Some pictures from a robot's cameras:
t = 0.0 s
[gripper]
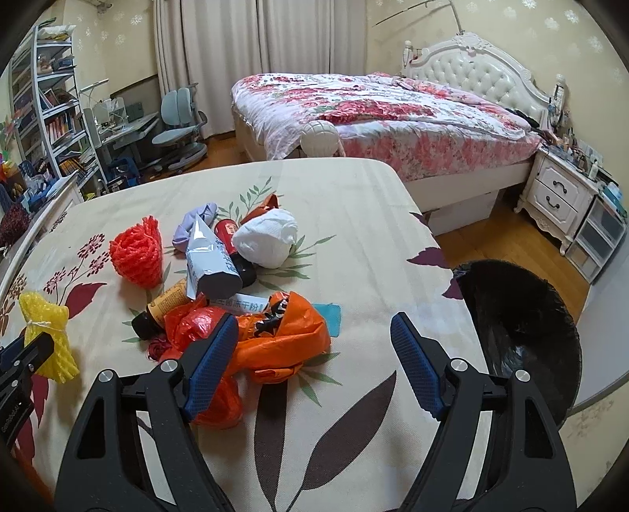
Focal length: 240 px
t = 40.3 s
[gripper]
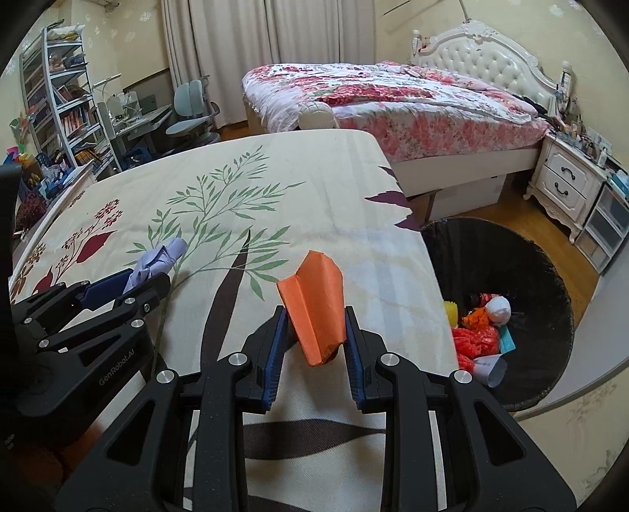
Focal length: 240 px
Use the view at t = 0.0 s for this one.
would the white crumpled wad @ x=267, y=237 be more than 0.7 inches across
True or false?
true

